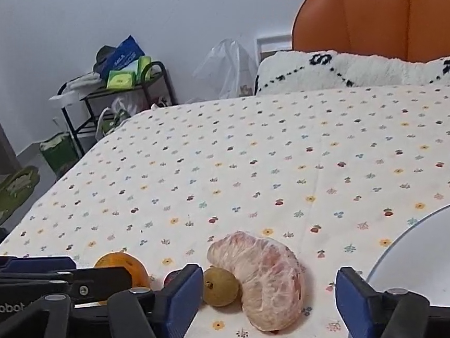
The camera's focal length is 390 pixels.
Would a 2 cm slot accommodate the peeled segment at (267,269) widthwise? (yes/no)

No.

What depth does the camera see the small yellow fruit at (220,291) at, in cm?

23.1 cm.

